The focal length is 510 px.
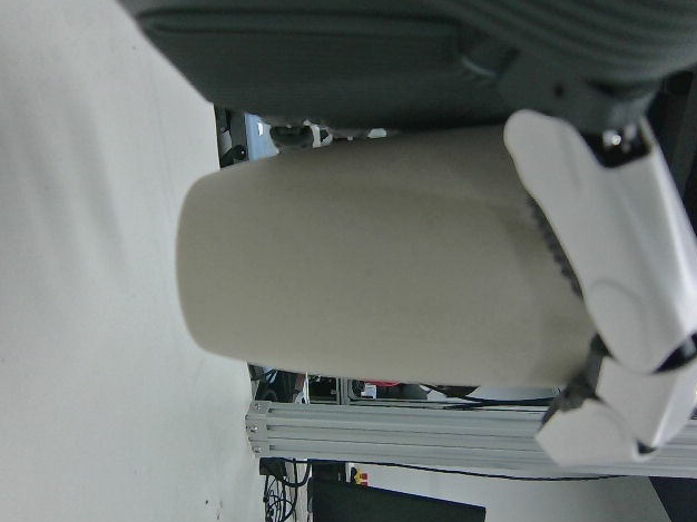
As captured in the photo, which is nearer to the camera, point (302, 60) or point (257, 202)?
point (302, 60)

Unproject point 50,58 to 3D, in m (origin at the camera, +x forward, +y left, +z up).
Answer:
(0.268, 0.156, 0.106)

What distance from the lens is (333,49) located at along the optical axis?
3.11 inches

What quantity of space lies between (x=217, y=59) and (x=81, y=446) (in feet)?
0.95

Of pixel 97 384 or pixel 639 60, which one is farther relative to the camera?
pixel 97 384

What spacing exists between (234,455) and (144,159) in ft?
1.20

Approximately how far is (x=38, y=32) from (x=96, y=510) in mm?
274

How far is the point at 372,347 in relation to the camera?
11.3 centimetres

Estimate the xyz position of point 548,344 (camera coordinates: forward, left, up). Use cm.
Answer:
(10.5, -4.1, -1.7)

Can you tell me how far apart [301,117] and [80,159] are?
0.795 feet

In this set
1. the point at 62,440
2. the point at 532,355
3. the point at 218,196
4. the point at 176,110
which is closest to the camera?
the point at 532,355

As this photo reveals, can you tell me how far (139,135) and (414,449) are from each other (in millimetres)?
457

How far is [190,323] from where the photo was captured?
128 millimetres

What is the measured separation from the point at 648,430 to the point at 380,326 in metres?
0.05

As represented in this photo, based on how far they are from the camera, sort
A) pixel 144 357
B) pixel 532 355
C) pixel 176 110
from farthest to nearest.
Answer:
1. pixel 176 110
2. pixel 144 357
3. pixel 532 355

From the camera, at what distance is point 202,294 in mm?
124

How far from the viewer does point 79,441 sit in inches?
11.76

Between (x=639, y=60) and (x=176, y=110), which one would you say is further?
(x=176, y=110)

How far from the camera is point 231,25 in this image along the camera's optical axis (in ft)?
0.26

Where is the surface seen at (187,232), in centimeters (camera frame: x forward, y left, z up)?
(12.8, 4.0, 0.7)

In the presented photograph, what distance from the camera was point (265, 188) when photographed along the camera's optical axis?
12.3 centimetres

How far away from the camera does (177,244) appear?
0.13 metres

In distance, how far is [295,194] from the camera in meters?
0.12
